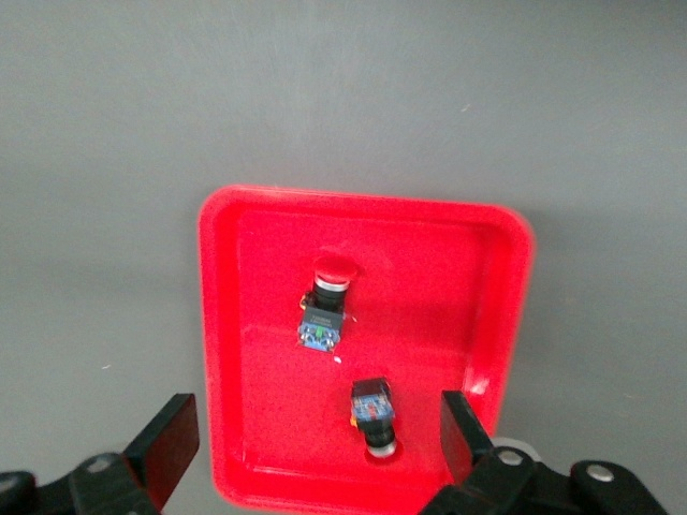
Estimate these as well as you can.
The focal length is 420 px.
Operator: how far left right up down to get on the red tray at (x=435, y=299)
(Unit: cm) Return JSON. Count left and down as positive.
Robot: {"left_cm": -8.8, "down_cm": -1.1}
